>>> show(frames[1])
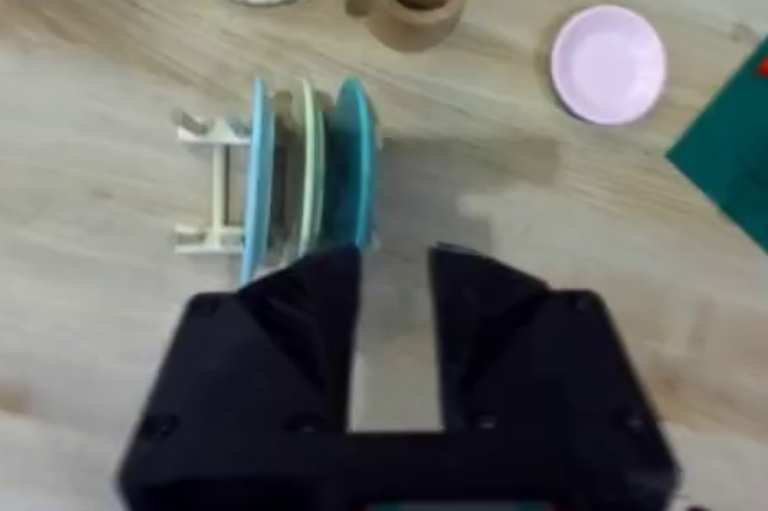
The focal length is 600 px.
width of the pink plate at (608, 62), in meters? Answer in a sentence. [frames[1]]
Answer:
A grasp on the pink plate at (608, 62) requires a jaw opening of about 0.080 m.
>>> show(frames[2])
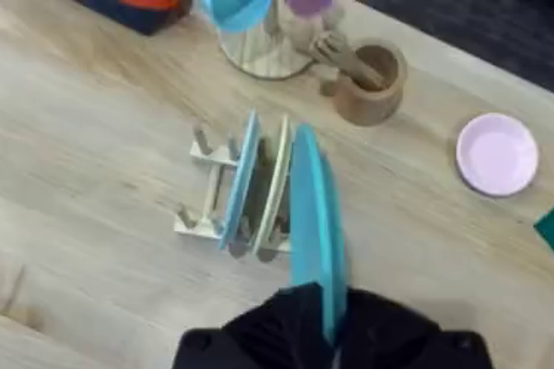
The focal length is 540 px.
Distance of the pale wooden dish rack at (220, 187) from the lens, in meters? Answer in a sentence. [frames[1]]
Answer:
Measured from the camera, the pale wooden dish rack at (220, 187) is 0.374 m away.
